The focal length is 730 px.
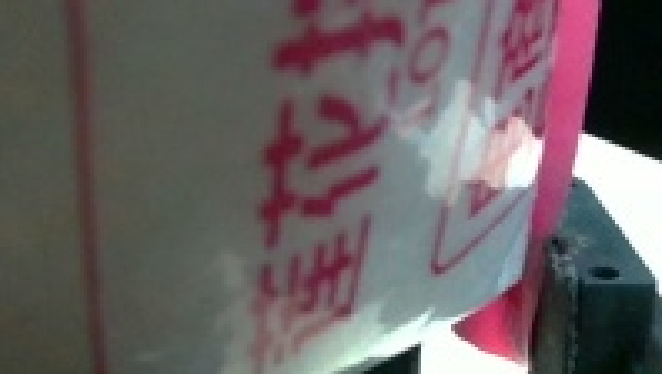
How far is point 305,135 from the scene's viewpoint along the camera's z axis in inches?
1.97

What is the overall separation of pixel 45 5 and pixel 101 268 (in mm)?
17

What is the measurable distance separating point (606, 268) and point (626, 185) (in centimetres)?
24.9

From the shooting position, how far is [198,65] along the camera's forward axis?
0.142ft

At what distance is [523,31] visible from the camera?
0.058 meters

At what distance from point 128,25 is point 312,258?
2.4 cm

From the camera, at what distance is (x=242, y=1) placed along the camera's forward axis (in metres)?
0.042

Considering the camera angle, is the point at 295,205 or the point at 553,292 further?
the point at 553,292

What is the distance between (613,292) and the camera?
0.237 feet

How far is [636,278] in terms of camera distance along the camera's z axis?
0.238 feet

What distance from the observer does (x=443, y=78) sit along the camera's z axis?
5.5cm

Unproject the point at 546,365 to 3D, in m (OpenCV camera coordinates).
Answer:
(0.025, 0.021, 0.083)

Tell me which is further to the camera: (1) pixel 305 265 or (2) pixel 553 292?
(2) pixel 553 292

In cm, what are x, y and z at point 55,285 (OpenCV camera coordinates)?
(-1.7, 0.6, 4.6)

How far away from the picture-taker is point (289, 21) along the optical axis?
0.146 ft

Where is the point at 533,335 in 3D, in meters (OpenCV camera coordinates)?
(0.025, 0.018, 0.087)

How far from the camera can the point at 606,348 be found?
7.5cm
